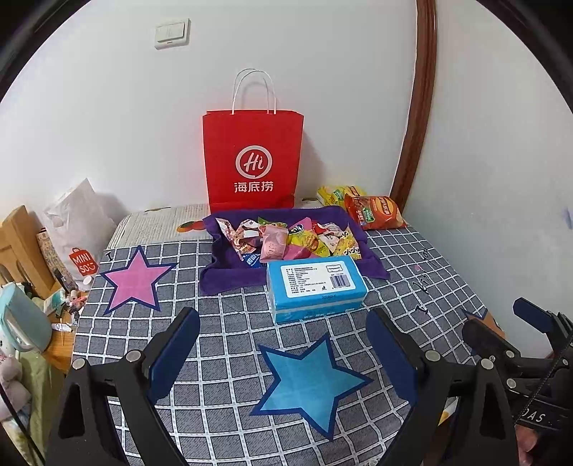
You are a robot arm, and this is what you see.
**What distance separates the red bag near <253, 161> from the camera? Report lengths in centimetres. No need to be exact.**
48 centimetres

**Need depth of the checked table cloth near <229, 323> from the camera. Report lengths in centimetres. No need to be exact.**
34 centimetres

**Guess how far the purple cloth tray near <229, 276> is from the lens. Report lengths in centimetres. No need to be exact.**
38 centimetres

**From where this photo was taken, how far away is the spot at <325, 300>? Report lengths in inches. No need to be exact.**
13 inches

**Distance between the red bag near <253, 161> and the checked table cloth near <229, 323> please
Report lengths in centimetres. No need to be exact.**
35 centimetres

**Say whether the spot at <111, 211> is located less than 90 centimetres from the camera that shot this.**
Yes

